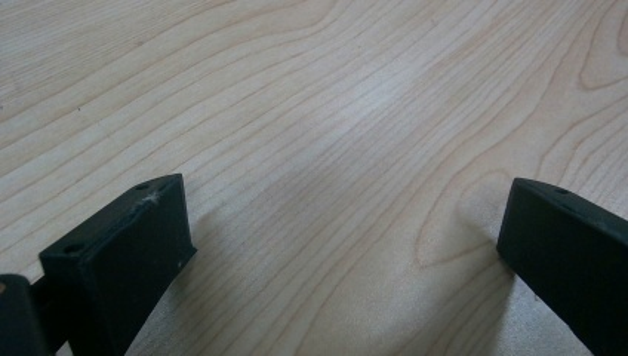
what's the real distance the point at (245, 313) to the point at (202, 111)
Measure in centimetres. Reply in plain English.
Around 7.3 centimeters, point to point.
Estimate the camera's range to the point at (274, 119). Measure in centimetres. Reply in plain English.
Around 11.8 centimeters.
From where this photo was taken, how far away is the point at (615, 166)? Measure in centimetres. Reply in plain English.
Depth: 11.0 centimeters.
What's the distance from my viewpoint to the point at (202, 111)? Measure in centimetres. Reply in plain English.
Maybe 11.9 centimeters.
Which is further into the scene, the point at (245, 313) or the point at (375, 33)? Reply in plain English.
The more distant is the point at (375, 33).
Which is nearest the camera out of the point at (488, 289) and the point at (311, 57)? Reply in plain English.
The point at (488, 289) is closer.
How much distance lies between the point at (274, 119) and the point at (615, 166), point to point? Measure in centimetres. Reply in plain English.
Approximately 12.0 centimeters.
